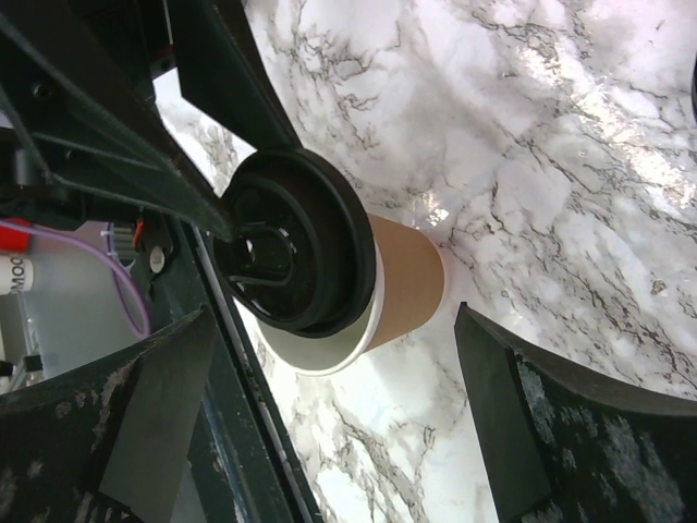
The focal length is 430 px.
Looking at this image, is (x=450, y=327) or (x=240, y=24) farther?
(x=450, y=327)

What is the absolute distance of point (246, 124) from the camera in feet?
0.628

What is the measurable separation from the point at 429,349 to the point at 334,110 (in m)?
0.185

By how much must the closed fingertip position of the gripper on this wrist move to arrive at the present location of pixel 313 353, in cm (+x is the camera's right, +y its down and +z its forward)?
(-1.3, 2.5, 6.6)

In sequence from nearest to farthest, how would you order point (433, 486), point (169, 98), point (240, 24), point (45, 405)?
point (45, 405) → point (240, 24) → point (433, 486) → point (169, 98)

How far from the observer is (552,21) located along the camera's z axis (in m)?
0.221

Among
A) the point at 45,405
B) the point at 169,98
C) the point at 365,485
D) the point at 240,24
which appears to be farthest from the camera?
the point at 169,98

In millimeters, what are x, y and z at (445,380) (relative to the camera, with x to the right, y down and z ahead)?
(57, 71, 259)

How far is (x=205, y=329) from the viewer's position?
0.459 feet

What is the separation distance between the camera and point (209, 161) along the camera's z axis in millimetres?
423

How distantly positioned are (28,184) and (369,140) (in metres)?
0.317

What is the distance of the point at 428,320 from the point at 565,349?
0.259ft

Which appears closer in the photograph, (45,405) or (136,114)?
(45,405)

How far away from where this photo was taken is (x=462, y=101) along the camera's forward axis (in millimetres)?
253

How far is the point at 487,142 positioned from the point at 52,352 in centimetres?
78.3

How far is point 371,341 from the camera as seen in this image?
7.58 inches

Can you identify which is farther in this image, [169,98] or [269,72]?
[169,98]

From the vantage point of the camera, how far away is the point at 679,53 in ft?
0.616

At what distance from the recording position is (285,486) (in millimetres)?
351

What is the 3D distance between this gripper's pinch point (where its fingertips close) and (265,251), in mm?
55

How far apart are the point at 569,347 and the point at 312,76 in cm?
26.3

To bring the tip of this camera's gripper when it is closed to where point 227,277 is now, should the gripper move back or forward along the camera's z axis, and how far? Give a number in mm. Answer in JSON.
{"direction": "forward", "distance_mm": 48}

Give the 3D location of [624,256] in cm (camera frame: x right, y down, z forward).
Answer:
(12.9, -0.3, 20.0)

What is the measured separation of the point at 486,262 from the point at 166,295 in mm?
364

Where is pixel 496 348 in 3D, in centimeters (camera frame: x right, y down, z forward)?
(3.7, 2.1, 10.9)

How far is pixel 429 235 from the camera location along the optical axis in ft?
0.874

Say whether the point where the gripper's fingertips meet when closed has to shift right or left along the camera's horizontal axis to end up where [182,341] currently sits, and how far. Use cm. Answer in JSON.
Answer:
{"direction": "left", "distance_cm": 4.2}
